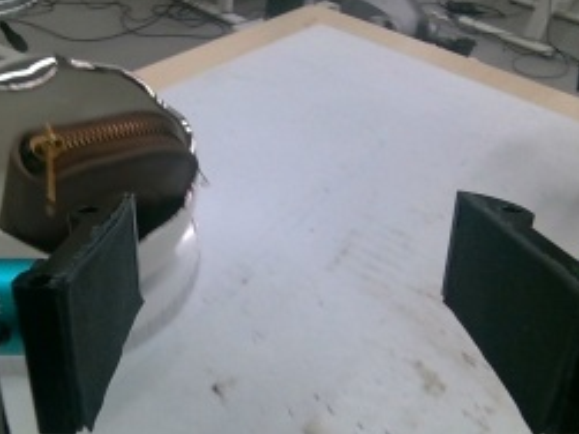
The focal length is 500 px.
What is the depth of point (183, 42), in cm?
216.4
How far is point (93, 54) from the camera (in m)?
1.977
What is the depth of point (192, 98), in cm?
48.5
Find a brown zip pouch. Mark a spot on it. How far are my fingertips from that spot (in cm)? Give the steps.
Where the fingertips would meet: pixel (291, 255), depth ≈ 11.4 cm
Brown zip pouch: pixel (84, 162), depth ≈ 18.7 cm
Forward = object depth - fingertip depth = 18.7 - 11.4 = 7.3 cm
Right of the fingertips ≈ -7.1 cm
Down from the fingertips ≈ -3.0 cm
Straight-line distance = sqrt(forward^2 + right^2 + down^2) = sqrt(7.3^2 + (-7.1)^2 + (-3.0)^2) = 10.6 cm
